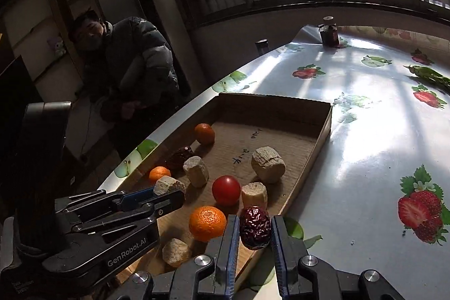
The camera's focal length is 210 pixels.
the dark fruit at pixel [254, 220] vs the dark jacket at pixel [131, 66] nearer camera:
The dark fruit
the beige chunk at pixel [267, 163] width (real):
3.0 centimeters
